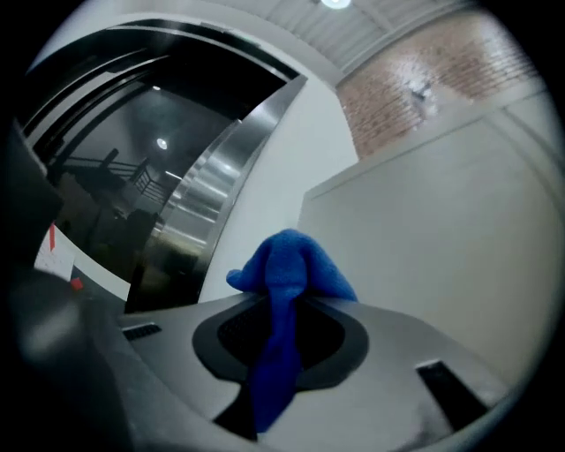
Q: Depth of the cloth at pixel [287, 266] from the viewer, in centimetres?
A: approx. 9.4 cm
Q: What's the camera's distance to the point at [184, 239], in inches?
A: approx. 5.7 in
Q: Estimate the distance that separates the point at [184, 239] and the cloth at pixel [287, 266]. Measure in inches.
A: approx. 5.5 in
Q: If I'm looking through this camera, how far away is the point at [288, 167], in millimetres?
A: approx. 311 mm
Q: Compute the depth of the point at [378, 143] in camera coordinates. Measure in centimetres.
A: approx. 63.8 cm
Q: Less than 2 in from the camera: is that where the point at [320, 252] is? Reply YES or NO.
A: NO
